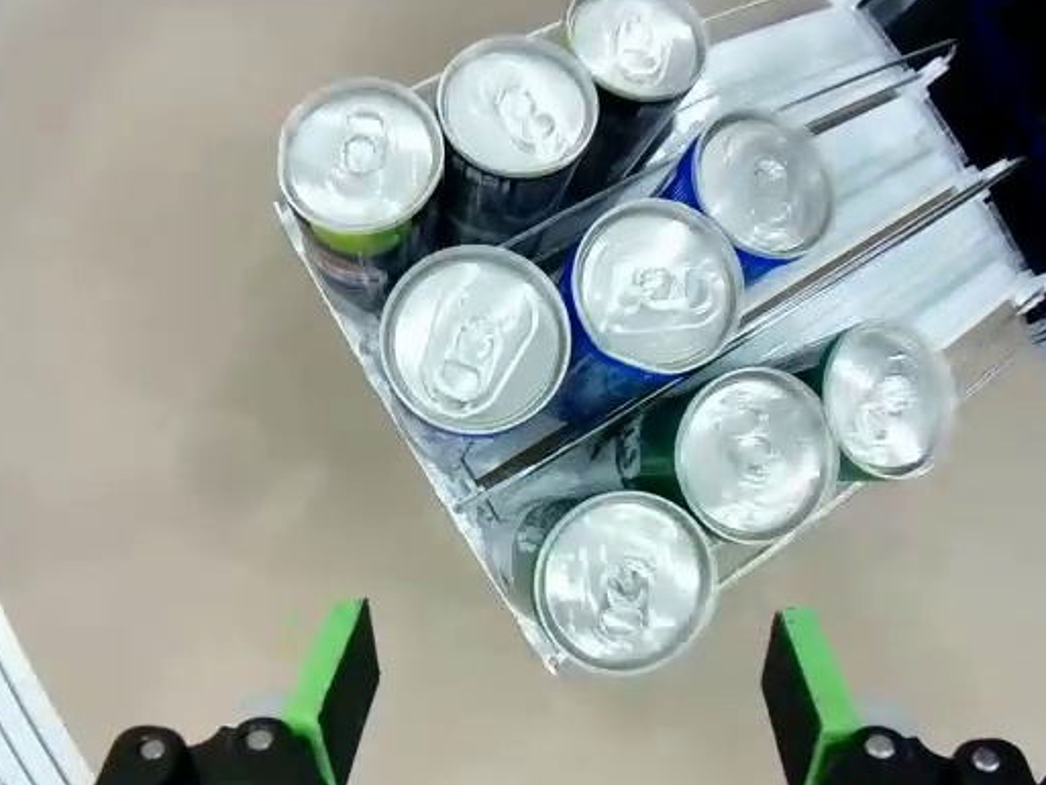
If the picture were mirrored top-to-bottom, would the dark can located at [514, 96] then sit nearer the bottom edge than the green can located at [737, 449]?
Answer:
yes
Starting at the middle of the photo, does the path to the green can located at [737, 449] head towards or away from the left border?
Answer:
away from
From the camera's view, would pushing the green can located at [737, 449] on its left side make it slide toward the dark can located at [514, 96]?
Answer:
no
